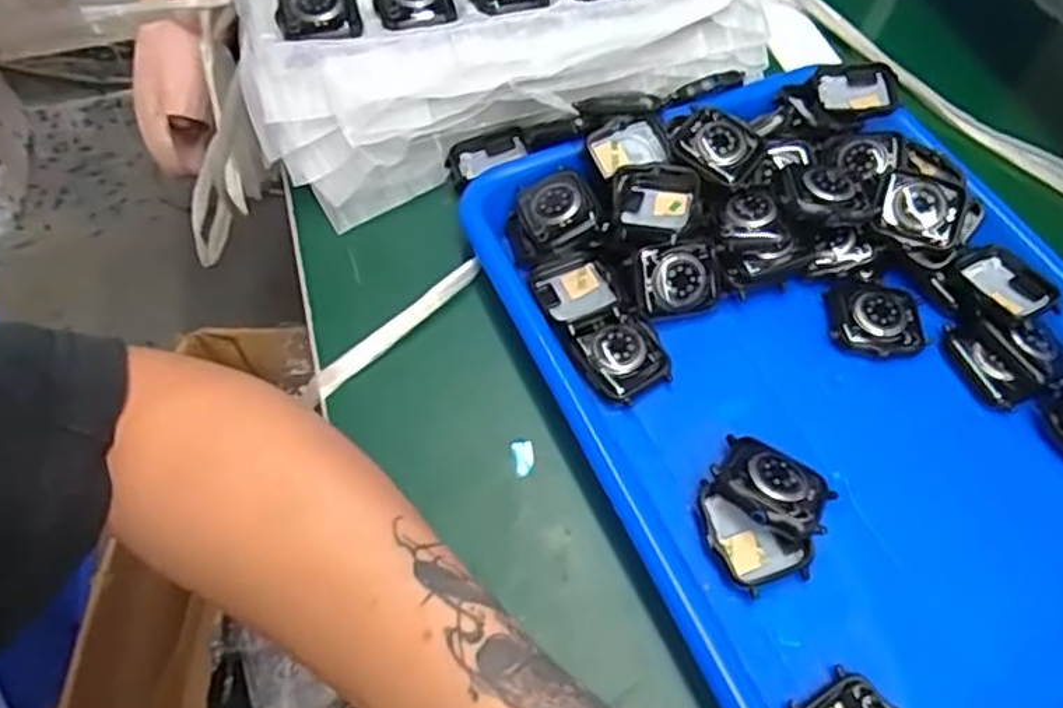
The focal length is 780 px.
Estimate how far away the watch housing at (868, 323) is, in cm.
37.3
